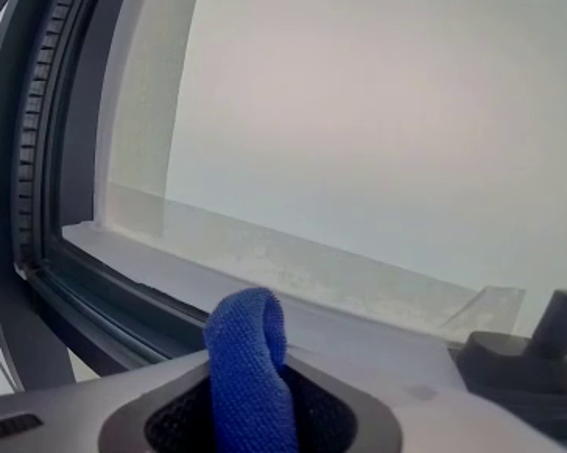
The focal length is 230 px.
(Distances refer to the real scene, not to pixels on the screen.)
Measured point to point, pixel 102,318 and pixel 435,329 are 222mm apart.
Between pixel 379,251 and pixel 393,372, the nearer to the camera turns out to be pixel 393,372.
Pixel 102,318 appears at a camera distance of 121mm.
The camera sees pixel 435,329 at a depth of 137mm.
